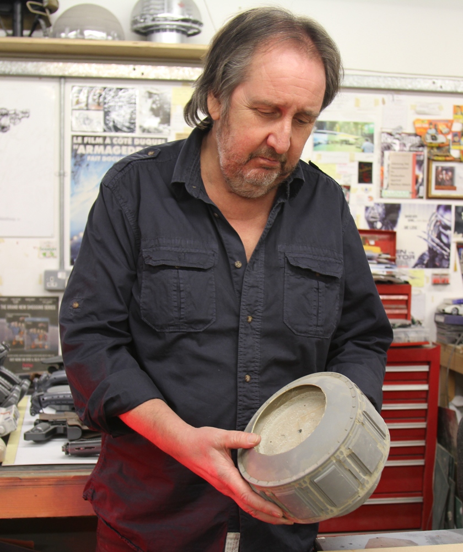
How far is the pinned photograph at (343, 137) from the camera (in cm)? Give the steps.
Endpoints: (313, 135), (373, 137)
Real span ≈ 30.8 cm
Span in the image = √((373 − 313)² + (137 − 135)²) = 60 px
Focal length ≈ 520 px
Depth = focal length × real span / span in the image = 520 × 30.8 / 60 = 266.9 cm
